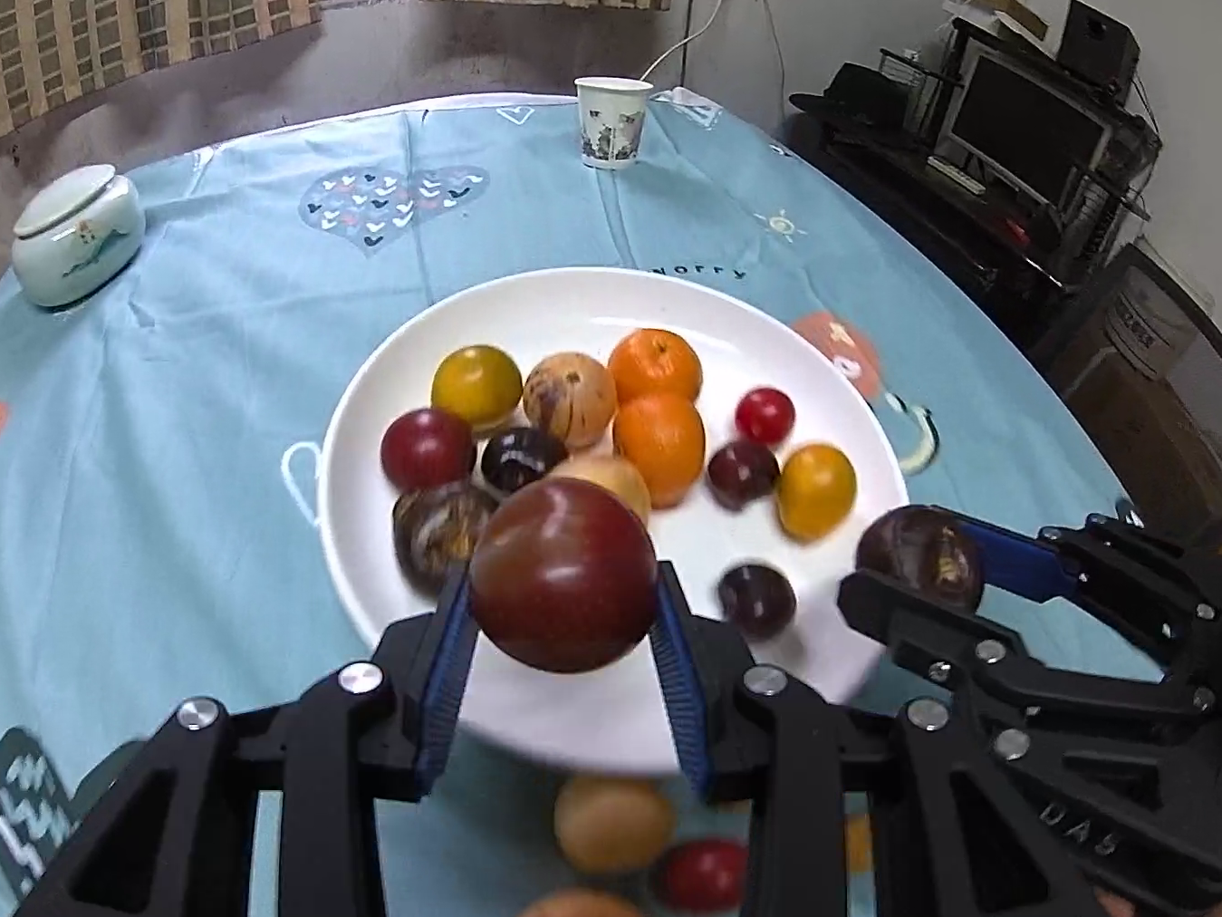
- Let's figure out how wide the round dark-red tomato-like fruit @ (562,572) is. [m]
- 0.04 m
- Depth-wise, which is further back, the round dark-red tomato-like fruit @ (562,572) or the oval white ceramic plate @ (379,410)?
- The oval white ceramic plate
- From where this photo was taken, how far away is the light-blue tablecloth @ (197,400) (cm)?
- 27 cm
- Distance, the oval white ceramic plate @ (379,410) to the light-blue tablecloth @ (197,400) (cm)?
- 13 cm
